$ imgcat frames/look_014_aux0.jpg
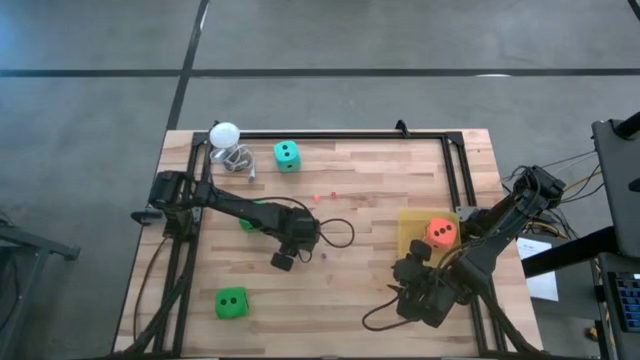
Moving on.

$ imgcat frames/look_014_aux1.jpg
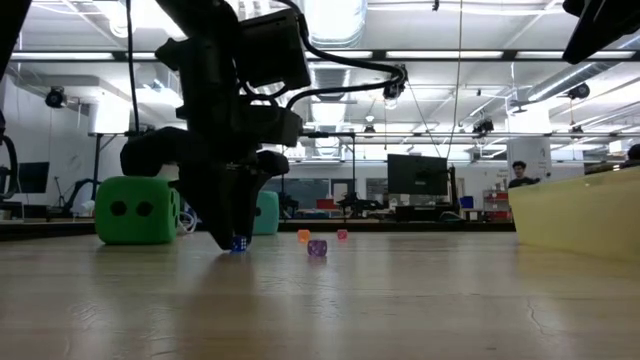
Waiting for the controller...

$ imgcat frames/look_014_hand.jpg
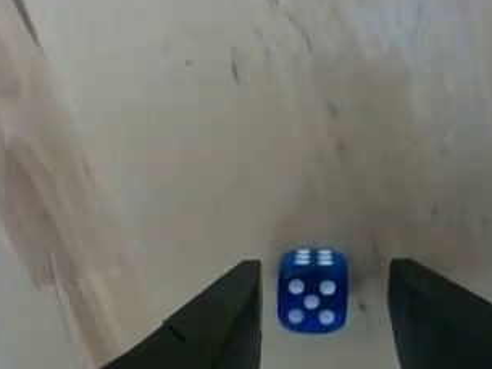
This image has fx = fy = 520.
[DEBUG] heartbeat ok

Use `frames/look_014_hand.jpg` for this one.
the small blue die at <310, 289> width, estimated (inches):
0.6
